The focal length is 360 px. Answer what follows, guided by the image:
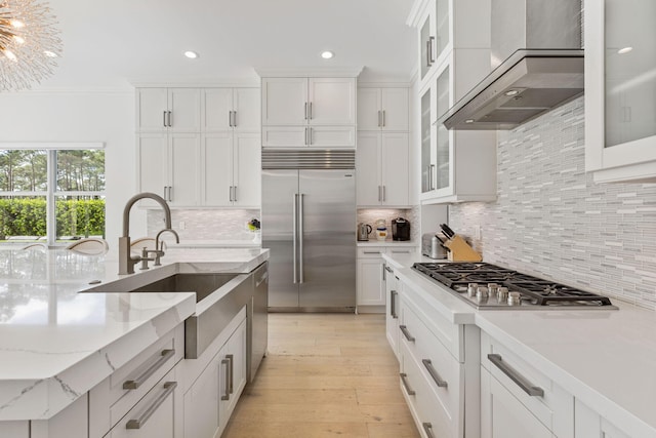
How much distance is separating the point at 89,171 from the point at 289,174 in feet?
9.56

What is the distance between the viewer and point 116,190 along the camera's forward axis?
15.8 feet

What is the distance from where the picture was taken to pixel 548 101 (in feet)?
5.32

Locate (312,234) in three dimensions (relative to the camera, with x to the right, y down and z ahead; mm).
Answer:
(-189, 183, 4238)

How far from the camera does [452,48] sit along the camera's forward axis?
7.13 ft

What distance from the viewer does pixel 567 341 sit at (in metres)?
0.90

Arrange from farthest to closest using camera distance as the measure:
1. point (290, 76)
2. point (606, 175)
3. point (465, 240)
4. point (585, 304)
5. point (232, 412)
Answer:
point (290, 76) → point (465, 240) → point (232, 412) → point (585, 304) → point (606, 175)

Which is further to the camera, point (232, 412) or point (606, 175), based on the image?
point (232, 412)

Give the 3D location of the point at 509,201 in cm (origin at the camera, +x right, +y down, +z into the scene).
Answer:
(110, -11, 216)

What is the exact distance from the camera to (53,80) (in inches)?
180

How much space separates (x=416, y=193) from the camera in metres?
4.41

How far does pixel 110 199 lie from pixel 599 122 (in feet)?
17.5

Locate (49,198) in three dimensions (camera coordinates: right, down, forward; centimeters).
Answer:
(-380, -28, 485)

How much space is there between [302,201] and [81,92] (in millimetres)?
3423

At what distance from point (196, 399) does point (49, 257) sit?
4.70ft

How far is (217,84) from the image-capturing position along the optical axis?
4.48 metres

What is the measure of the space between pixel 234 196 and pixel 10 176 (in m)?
3.20

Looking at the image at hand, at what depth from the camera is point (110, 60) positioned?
3.99m

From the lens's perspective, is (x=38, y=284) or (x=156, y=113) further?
(x=156, y=113)

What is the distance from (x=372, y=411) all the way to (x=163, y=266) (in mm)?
1506

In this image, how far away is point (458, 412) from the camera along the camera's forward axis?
4.08 ft

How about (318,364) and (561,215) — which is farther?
(318,364)

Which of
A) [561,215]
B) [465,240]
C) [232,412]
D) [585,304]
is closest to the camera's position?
[585,304]
